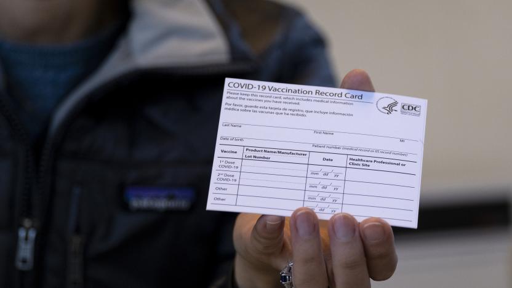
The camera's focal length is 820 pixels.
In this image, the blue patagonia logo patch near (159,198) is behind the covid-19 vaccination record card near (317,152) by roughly fourteen centimetres.
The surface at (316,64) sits sixty centimetres from the camera.
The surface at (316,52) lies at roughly sixty-one centimetres from the camera.
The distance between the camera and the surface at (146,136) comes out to fifty-six centimetres.
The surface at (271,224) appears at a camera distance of forty centimetres.
